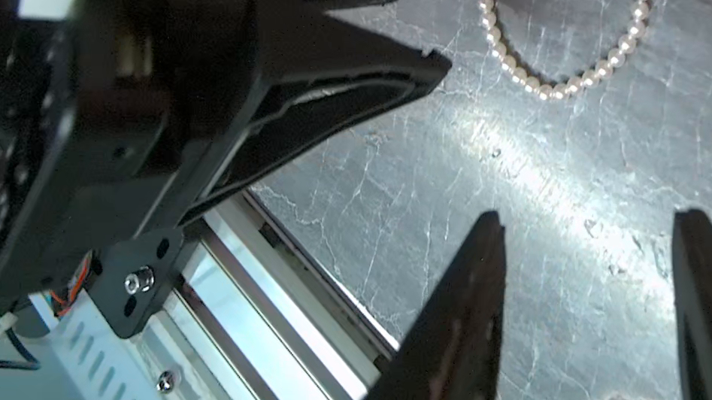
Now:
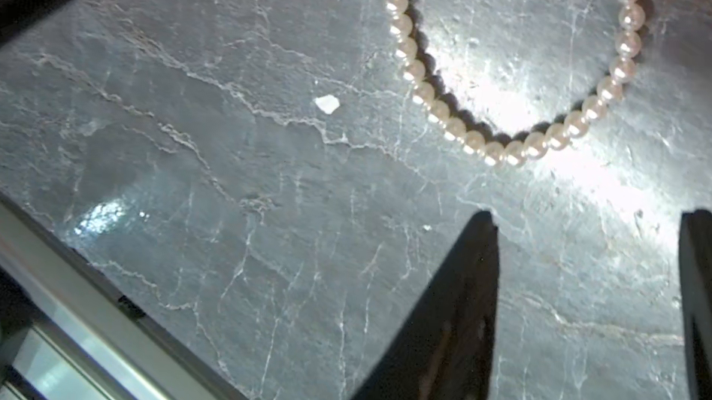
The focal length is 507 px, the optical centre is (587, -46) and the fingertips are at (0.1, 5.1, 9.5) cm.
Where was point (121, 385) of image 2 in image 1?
[260, 289]
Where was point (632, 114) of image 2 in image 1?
[643, 63]
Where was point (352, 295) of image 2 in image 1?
[437, 208]
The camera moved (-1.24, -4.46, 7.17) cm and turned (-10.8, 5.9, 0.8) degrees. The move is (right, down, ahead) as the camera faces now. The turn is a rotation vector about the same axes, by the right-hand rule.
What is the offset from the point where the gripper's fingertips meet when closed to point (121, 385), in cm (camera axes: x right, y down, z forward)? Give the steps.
Same point in image 1: (260, 289)
Lens distortion: small
Corrected for the turn = (260, 289) rotated by (10.8, -5.9, -0.8) degrees = (224, 188)
Disparity in y = 188 − 385 = -197 px
Pixels from centre = 188 − (-46) = 234 px
Depth = (focal length × move down − pixels from centre × move ahead) ÷ disparity = (507 × (-4.46) − 234 × 7.17) ÷ (-197) = (-2261.22 − 1677.78) ÷ (-197) = -3939 ÷ (-197) = 20.0 cm
Right of the camera ≈ -18.4 cm
Down from the camera ≈ 15.9 cm
Offset = (right, down, depth) − fingertips = (-18.4, 15.9, 20.0) − (0.1, 5.1, 9.5) = (-18.5, 10.8, 10.5) cm
Between the fingers? no
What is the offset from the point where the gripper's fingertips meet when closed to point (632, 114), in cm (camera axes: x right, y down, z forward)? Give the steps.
Same point in image 1: (643, 63)
Lens distortion: small
Corrected for the turn = (643, 63) rotated by (10.8, -5.9, -0.8) degrees = (591, -35)
Disparity in y = -35 − 114 = -149 px
Pixels from centre = -35 − (-46) = 11 px
Depth = (focal length × move down − pixels from centre × move ahead) ÷ disparity = (507 × (-4.46) − 11 × 7.17) ÷ (-149) = (-2261.22 − 78.87) ÷ (-149) = -2340.09 ÷ (-149) = 15.7 cm
Right of the camera ≈ 1.4 cm
Down from the camera ≈ 4.6 cm
Offset = (right, down, depth) − fingertips = (1.4, 4.6, 15.7) − (0.1, 5.1, 9.5) = (1.3, -0.5, 6.2) cm
Between the fingers? no
